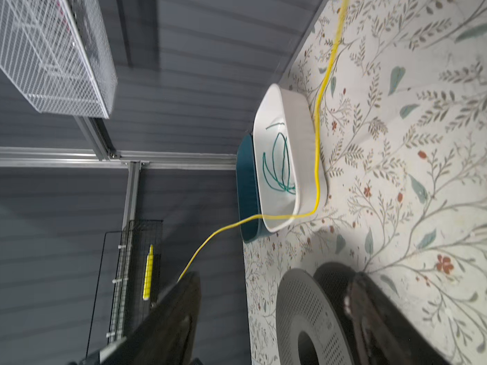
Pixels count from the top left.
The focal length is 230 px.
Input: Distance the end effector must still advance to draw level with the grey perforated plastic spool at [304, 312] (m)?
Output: 0.122 m forward.
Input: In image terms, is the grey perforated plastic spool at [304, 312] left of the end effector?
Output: No
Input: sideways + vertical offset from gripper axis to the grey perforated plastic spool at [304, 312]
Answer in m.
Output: 0.041 m right and 0.225 m down.
